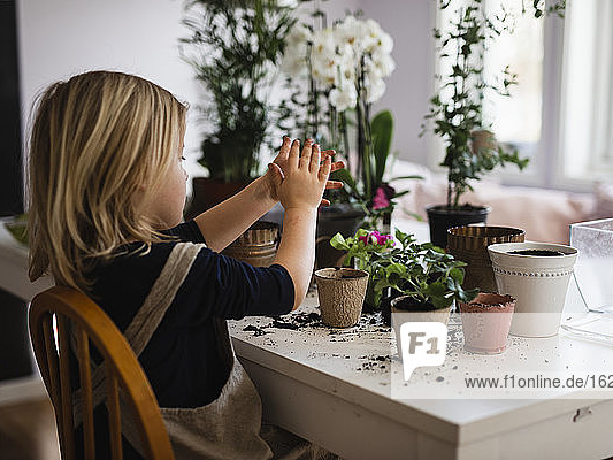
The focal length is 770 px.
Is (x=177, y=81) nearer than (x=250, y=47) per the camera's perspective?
No

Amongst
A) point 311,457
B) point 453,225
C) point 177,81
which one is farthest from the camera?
point 177,81

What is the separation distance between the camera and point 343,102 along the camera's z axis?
1.64 metres

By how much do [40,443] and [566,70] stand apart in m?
2.75

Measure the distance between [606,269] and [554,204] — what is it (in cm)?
184

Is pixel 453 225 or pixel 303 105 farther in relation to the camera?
pixel 303 105

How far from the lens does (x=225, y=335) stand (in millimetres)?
1182

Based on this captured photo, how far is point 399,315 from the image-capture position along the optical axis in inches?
42.0

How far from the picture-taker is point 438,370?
1018 millimetres

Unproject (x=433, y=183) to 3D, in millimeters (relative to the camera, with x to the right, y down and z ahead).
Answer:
(570, -210, 3463)

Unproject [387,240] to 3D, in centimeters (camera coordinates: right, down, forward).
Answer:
(14, 2, 129)

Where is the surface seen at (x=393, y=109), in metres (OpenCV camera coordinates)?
(0.51, -0.71, 4.52)

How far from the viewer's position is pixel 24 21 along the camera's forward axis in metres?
3.35

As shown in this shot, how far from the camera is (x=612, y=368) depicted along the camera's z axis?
3.35 ft

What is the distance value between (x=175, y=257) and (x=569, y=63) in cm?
297

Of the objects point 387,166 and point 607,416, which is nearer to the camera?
point 607,416

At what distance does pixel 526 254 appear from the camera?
120 centimetres

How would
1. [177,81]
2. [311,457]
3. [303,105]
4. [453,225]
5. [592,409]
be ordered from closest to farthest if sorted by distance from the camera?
[592,409] < [311,457] < [453,225] < [303,105] < [177,81]

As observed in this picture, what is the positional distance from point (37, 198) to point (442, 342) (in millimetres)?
608

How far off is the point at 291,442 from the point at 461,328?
0.33m

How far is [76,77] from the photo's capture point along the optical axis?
3.62 ft

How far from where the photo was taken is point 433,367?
103 centimetres

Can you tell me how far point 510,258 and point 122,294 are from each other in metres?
0.56
